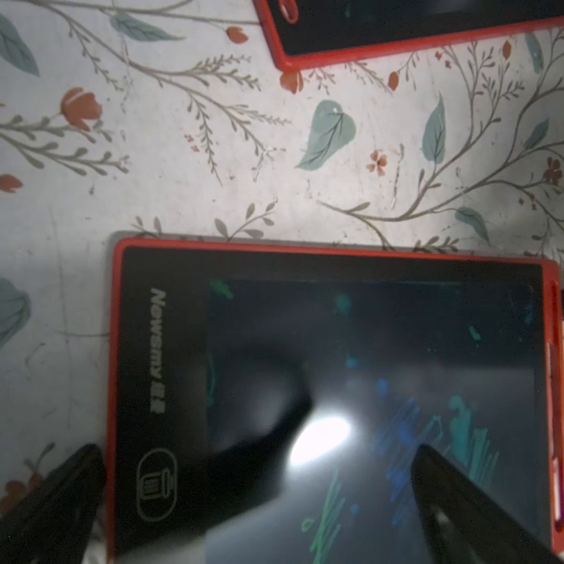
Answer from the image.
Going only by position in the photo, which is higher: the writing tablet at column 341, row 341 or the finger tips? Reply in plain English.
In the photo, the writing tablet at column 341, row 341 appears higher than the finger tips.

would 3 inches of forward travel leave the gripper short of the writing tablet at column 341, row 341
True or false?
False

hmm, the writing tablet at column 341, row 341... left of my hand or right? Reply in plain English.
The writing tablet at column 341, row 341 lies to the gripper's right.

